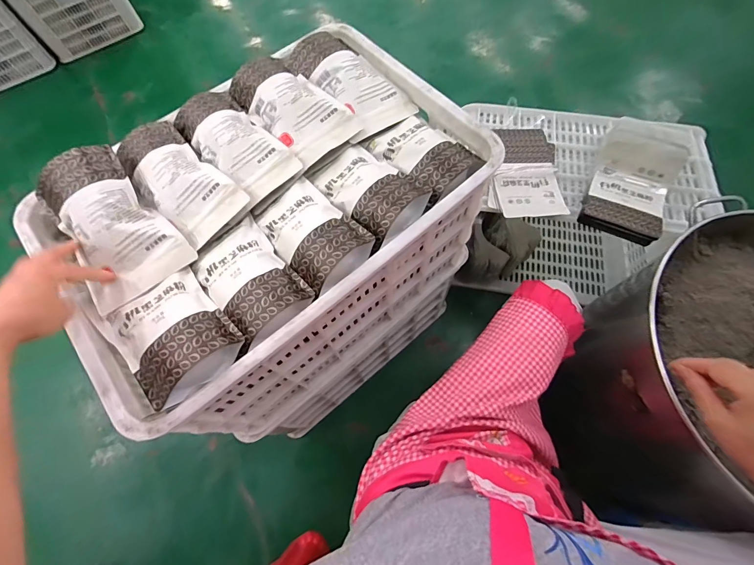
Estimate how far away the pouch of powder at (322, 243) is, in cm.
48.6
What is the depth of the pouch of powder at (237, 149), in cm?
54.1
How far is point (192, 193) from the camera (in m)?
0.499
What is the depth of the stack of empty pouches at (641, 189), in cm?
71.3
